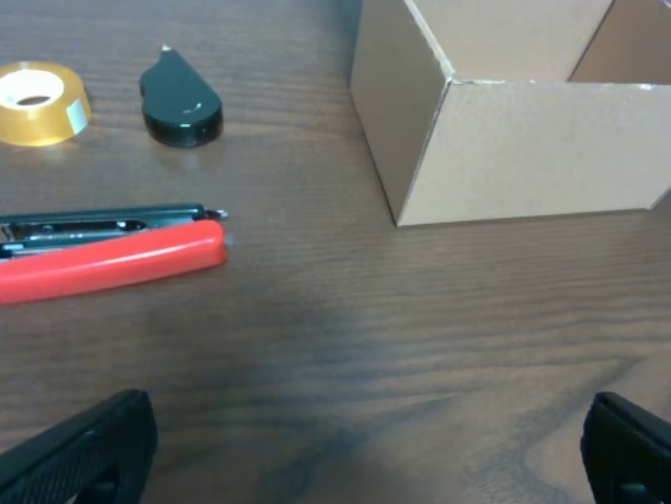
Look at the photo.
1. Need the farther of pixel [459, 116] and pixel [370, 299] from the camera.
Pixel [370, 299] is further.
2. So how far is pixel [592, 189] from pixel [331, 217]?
6.4 inches or so.
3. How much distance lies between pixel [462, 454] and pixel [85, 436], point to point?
Somewhere around 6.6 inches.
